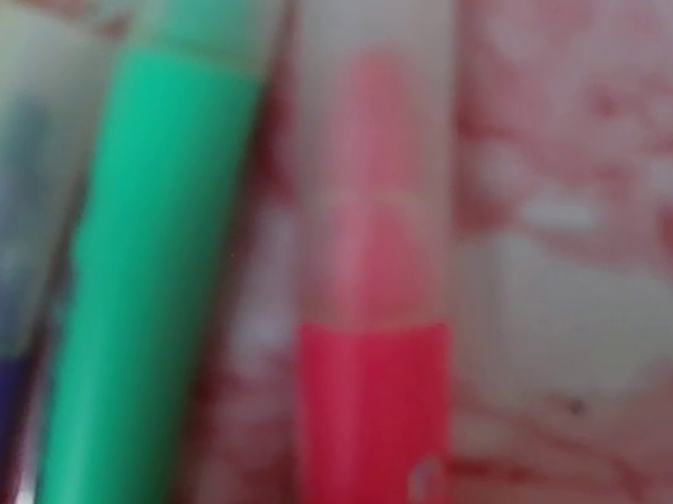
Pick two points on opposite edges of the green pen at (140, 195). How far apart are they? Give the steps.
True size ≈ 1.4 cm
Endpoints: (89, 182), (231, 218)
Apparent size = √((231 − 89)² + (218 − 182)²) = 146 px
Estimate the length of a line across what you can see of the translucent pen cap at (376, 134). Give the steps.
True size ≈ 1.5 cm
Endpoints: (296, 134), (452, 135)
Apparent size = √((452 − 296)² + (135 − 134)²) = 156 px
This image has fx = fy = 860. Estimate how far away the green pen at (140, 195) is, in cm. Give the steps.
Distance from the camera = focal length × true size ÷ apparent size = 860 × 1.4 ÷ 146 = 8.2 cm
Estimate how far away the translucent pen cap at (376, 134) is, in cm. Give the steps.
Distance from the camera = focal length × true size ÷ apparent size = 860 × 1.5 ÷ 156 = 8.3 cm
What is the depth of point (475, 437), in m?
0.091
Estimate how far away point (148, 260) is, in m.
0.078
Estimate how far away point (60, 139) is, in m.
0.082
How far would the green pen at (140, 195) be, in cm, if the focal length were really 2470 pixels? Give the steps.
Distance from the camera = focal length × true size ÷ apparent size = 2470 × 1.4 ÷ 146 = 23.7 cm
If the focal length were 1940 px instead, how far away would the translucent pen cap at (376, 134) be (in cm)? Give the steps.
Distance from the camera = focal length × true size ÷ apparent size = 1940 × 1.5 ÷ 156 = 18.7 cm
